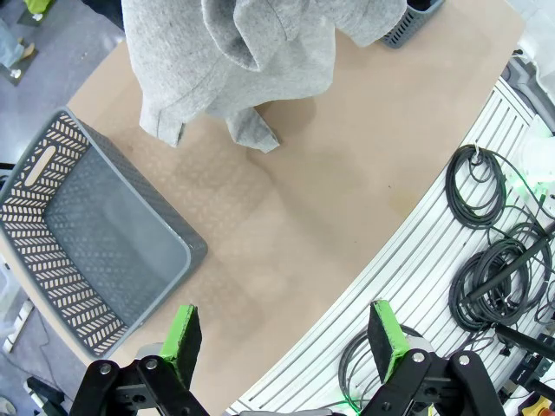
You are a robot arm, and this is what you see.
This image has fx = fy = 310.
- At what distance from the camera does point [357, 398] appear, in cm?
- 57.9 centimeters
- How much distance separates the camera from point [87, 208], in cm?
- 46.8 centimeters
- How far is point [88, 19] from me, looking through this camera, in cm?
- 142.7 centimeters
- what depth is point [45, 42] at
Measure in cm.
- 143.6 centimeters
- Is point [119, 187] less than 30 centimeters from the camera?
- No
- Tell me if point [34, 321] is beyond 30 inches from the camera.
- Yes
